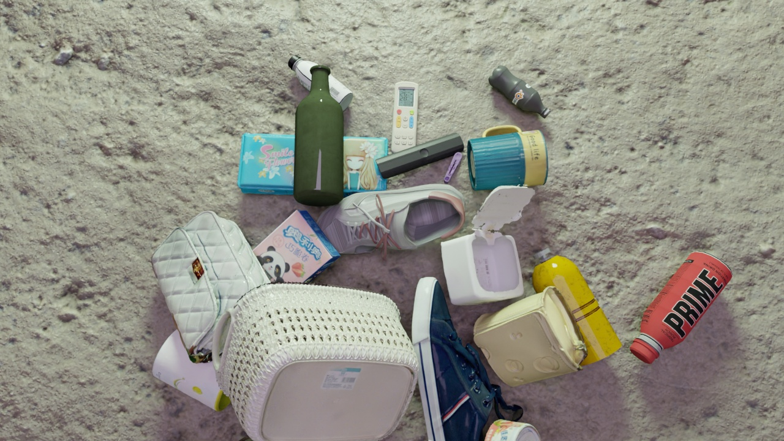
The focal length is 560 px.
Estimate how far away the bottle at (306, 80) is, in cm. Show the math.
Edge pixels: (289, 59), (349, 105)
Physical size parallel to the image plane ≈ 12.1 cm
Size in the image = √((349 - 289)² + (105 - 59)²) = 76 px
Depth = focal length · physical size / size in the image = 560 · 12.1 / 76 = 89.2 cm
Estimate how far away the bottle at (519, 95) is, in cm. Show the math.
Edge pixels: (492, 71), (548, 114)
Physical size parallel to the image plane ≈ 11.1 cm
Size in the image = √((548 - 492)² + (114 - 71)²) = 71 px
Depth = focal length · physical size / size in the image = 560 · 11.1 / 71 = 87.5 cm
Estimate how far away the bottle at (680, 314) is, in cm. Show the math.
Edge pixels: (717, 258), (638, 358)
Physical size parallel to the image plane ≈ 18.2 cm
Size in the image = √((717 - 638)² + (358 - 258)²) = 127 px
Depth = focal length · physical size / size in the image = 560 · 18.2 / 127 = 80.3 cm
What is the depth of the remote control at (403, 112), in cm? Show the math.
Edge pixels: (406, 81), (403, 149)
Physical size parallel to the image plane ≈ 10.9 cm
Size in the image = √((406 - 403)² + (149 - 81)²) = 68 px
Depth = focal length · physical size / size in the image = 560 · 10.9 / 68 = 89.8 cm
